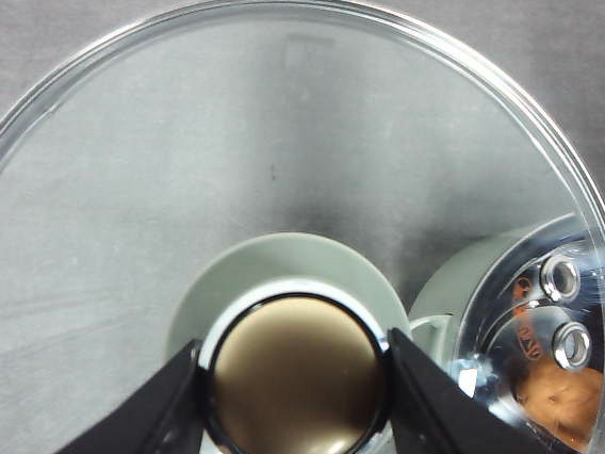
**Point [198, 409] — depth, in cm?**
10.2

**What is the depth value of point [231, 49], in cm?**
48.3

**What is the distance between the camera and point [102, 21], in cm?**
48.4

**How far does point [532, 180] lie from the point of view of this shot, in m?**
0.464

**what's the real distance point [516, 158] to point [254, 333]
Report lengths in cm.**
43.4

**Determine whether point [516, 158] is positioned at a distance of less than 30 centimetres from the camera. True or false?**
False

